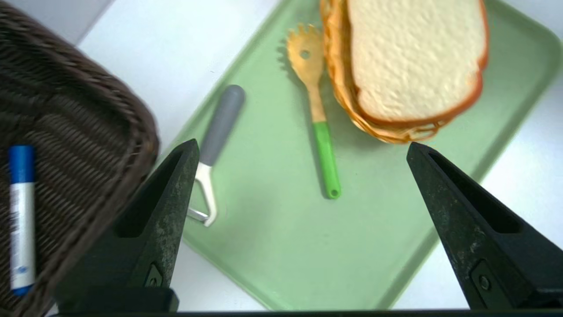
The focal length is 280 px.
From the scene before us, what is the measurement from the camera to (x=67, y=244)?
0.200 metres

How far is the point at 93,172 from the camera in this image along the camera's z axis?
0.985ft

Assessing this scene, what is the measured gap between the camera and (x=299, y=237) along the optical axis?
0.941 ft

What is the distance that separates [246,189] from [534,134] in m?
0.294

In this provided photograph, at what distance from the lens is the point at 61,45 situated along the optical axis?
8.14 inches

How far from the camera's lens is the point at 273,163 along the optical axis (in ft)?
0.966

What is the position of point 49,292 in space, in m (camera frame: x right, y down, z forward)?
(-0.164, 0.094, 0.199)

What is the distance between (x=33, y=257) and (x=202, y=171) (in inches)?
7.55

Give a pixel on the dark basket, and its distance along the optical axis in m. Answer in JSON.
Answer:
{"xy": [79, 119], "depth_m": 0.305}

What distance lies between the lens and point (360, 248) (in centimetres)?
28.2

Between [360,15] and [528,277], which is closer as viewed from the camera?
[528,277]

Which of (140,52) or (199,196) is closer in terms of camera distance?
(199,196)

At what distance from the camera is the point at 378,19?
0.247 m

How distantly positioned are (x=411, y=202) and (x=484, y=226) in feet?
0.719

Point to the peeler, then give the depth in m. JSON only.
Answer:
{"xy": [214, 145], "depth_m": 0.284}

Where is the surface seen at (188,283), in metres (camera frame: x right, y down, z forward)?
(-0.096, 0.128, 0.294)

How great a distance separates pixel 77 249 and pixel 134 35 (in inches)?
9.43

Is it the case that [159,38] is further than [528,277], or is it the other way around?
[159,38]

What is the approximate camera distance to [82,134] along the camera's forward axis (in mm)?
304
